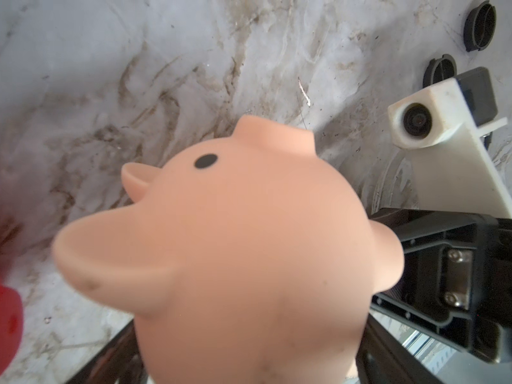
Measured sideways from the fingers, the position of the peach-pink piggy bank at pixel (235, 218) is 0.005 metres left.
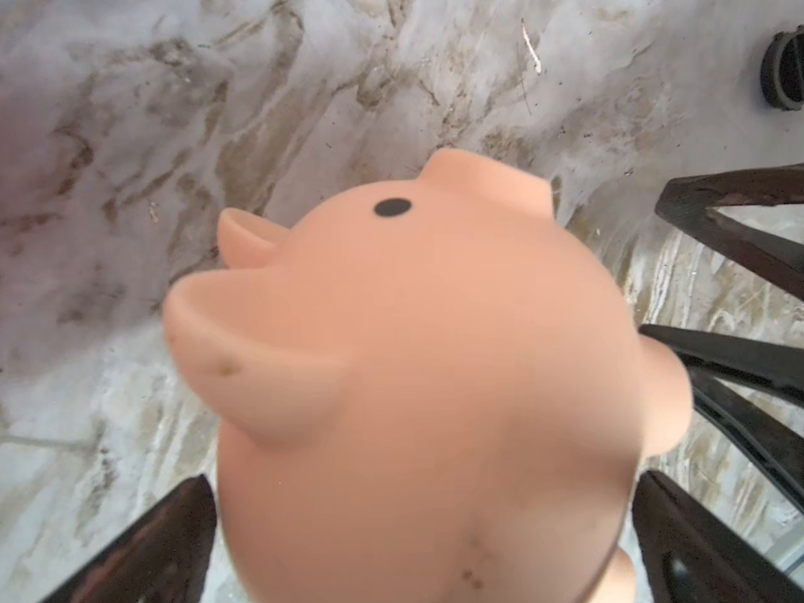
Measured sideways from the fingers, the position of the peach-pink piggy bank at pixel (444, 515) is 0.003 metres right.
